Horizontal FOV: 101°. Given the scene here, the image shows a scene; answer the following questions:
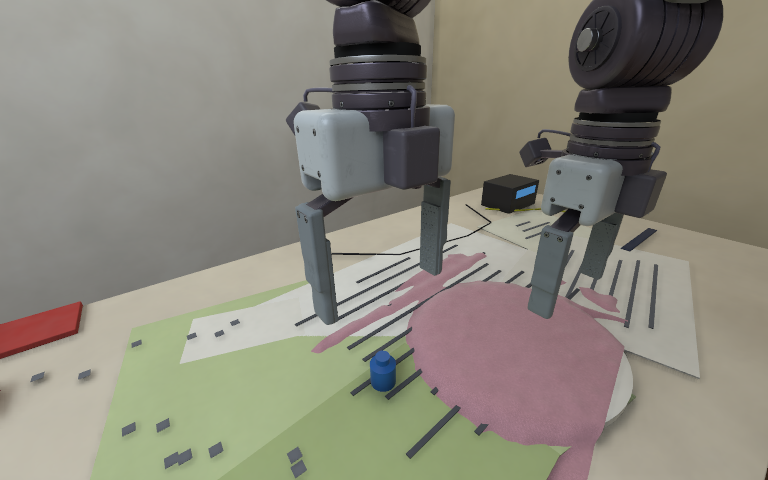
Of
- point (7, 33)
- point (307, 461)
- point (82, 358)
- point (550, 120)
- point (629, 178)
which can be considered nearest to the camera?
point (629, 178)

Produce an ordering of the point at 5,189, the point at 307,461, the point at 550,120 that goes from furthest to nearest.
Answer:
the point at 550,120
the point at 5,189
the point at 307,461

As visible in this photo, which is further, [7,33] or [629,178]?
[7,33]

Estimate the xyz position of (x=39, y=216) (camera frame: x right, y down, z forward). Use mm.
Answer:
(-1302, -89, 1199)

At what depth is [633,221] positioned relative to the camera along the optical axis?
1.112 m

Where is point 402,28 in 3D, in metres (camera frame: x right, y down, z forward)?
(0.011, -0.126, 0.189)

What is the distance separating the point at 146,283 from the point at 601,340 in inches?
69.50

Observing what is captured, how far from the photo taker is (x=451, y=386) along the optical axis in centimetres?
49.8

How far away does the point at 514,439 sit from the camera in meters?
0.432

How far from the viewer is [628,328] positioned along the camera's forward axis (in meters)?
0.624

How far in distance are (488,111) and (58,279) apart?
7.209 feet

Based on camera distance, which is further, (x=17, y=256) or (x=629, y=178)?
(x=17, y=256)

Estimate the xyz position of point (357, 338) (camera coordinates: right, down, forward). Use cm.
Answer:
(-5.1, 19.1, 61.4)

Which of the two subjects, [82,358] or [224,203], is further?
[224,203]

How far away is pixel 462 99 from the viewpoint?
1948 mm

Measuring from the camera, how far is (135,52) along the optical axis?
1206 mm

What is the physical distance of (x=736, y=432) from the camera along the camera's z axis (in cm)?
44.1

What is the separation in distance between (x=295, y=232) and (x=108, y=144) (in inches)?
35.45

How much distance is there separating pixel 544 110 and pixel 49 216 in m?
2.187

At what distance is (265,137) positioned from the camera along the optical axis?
159.0cm

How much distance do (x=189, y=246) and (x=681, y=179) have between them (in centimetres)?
215.6

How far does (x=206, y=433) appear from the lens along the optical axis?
1.475ft

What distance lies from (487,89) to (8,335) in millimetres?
2055
